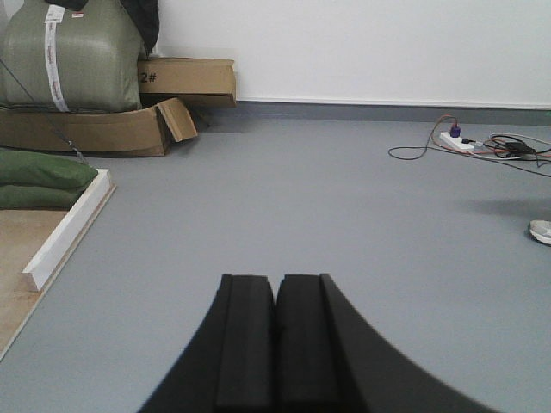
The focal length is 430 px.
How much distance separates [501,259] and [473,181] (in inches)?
22.27

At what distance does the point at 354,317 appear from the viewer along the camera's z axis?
111mm

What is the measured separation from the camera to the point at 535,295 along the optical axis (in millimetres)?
1387

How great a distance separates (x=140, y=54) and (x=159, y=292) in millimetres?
1434

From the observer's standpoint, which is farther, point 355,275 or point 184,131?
point 184,131

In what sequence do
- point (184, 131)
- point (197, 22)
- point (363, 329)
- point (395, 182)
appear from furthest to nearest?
point (197, 22), point (184, 131), point (395, 182), point (363, 329)

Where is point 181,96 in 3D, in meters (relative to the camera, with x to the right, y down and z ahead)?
(-0.499, -0.500, 2.259)

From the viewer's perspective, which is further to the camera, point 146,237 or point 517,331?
point 146,237

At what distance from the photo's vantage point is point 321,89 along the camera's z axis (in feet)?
8.34

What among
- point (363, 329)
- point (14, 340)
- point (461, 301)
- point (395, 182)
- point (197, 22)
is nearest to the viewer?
point (363, 329)

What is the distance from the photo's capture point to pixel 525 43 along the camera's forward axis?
2.35m

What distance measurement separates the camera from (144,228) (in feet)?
5.42

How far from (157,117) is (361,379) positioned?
2.12 m

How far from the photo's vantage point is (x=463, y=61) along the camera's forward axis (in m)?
2.42

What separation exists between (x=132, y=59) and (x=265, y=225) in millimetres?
1082

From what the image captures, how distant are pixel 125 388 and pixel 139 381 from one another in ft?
0.12

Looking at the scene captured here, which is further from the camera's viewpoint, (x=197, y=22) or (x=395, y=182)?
(x=197, y=22)

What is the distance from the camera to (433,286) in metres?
1.41

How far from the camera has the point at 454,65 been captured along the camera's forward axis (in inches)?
95.66

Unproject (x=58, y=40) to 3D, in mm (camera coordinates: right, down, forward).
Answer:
(-968, -673, 1923)

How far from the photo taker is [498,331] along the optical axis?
4.122ft

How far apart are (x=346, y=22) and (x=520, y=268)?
4.983ft

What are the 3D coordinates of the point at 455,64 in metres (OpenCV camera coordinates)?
(1.011, -0.717, 2.423)
